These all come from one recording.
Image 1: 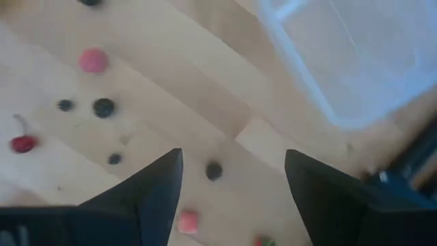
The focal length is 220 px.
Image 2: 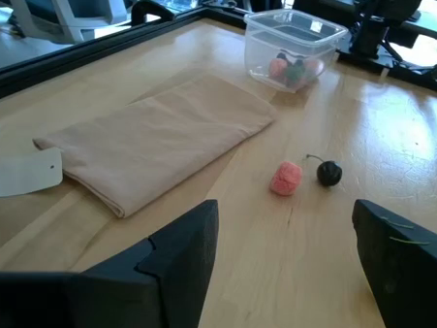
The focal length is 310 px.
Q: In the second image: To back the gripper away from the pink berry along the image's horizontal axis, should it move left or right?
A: left
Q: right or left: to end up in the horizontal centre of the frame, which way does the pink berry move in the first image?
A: right
